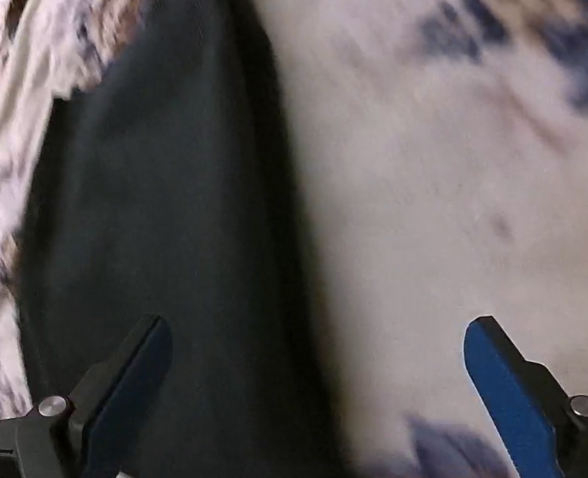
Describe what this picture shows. A blurry close-up shows a dark piece of cloth lying on a pale patterned surface, with two gripper fingers at the bottom of the view.
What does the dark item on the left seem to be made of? It seems to be made of soft fabric.
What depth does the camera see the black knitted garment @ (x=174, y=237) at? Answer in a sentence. The estimated depth of the black knitted garment @ (x=174, y=237) from the camera is 22.5 cm.
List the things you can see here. Dark cloth, pale patterned fabric, two gripper fingers
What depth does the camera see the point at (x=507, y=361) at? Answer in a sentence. The range from the camera to the point at (x=507, y=361) is 8.5 cm.
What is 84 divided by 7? 84 divided by 7 is 12.
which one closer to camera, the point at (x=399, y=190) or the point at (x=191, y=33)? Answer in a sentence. Between the point at (x=399, y=190) and the point at (x=191, y=33), the lens is nearest to the point at (x=399, y=190).
